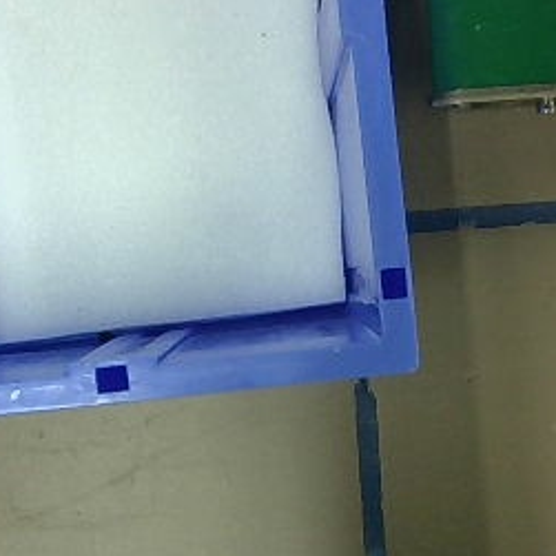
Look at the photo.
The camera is 470 mm above the table.
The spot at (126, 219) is 36 mm above the table.
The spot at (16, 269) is 37 mm above the table.
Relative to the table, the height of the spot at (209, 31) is 35 mm.
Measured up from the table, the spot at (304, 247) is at 34 mm.
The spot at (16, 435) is 0 mm above the table.
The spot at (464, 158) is 0 mm above the table.
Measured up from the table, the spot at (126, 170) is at 36 mm.
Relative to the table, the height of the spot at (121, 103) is 36 mm.
